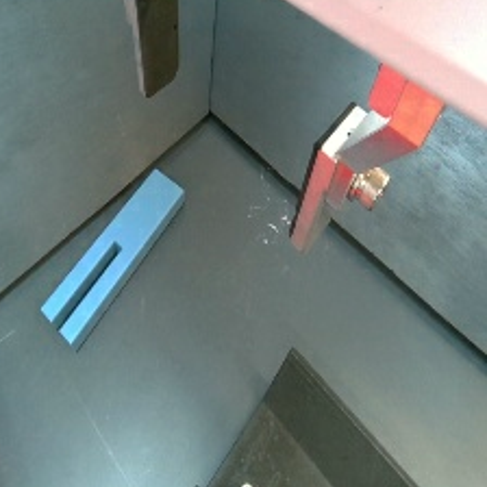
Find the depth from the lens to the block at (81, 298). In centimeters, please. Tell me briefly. Around 30.8 centimeters.
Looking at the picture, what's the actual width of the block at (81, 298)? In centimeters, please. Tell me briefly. roughly 4.2 centimeters
